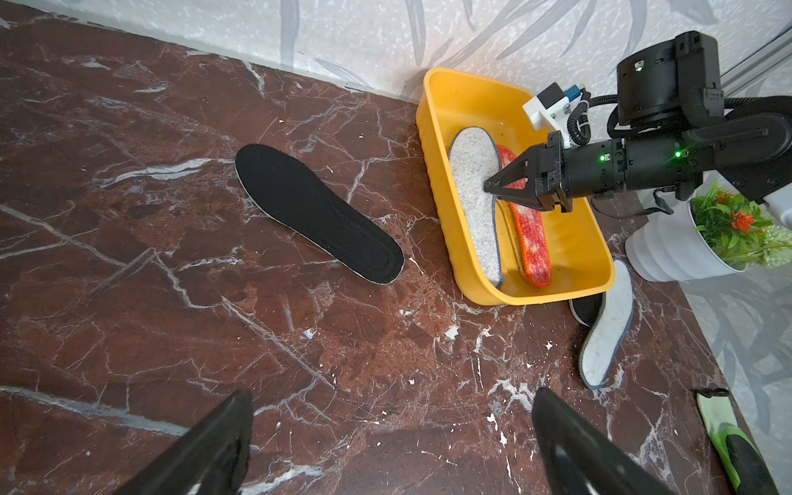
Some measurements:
| the black insole seen at column 284, row 188 maximum length | 237 mm |
| the black insole seen at column 284, row 188 est. width | 65 mm |
